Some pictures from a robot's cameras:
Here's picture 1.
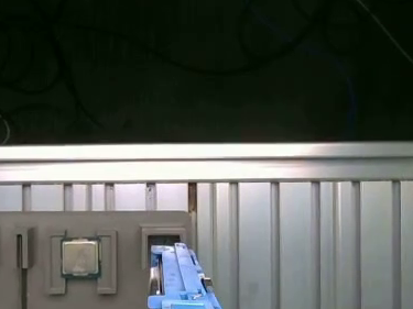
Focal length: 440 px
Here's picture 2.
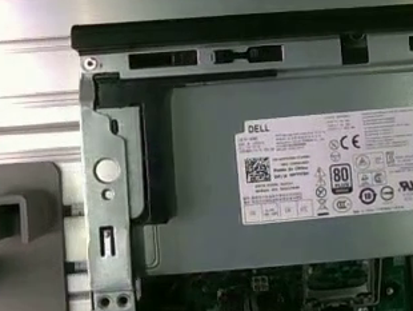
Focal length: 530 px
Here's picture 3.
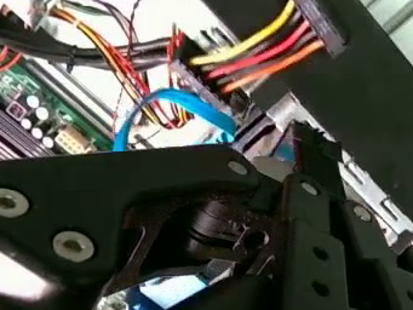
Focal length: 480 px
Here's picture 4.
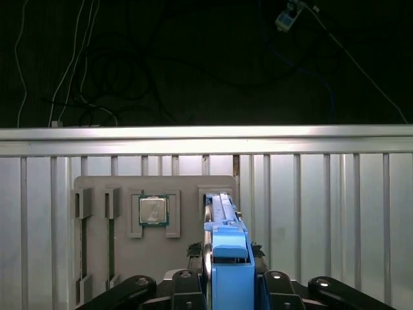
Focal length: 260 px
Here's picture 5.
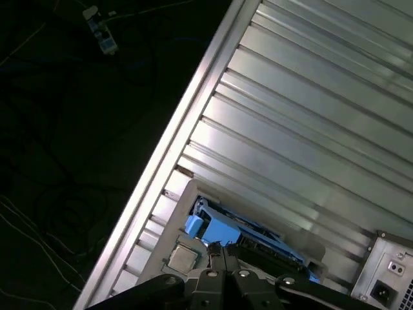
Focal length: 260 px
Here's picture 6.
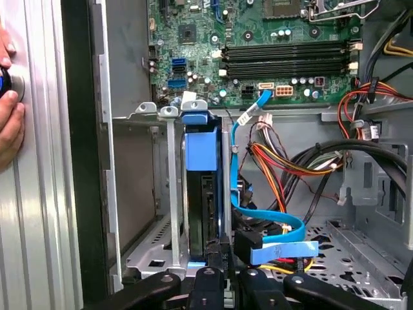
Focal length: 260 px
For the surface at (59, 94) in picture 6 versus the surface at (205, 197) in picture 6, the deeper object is the surface at (59, 94) in picture 6.
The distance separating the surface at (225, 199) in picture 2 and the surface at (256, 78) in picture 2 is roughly 5 cm.
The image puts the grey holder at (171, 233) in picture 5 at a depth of 35 cm.
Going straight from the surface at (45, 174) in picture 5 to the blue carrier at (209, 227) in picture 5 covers 122 cm.
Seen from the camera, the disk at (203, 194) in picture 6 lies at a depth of 18 cm.
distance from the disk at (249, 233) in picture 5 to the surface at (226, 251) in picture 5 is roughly 8 cm
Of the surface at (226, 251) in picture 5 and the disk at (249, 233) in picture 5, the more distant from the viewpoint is the disk at (249, 233) in picture 5.
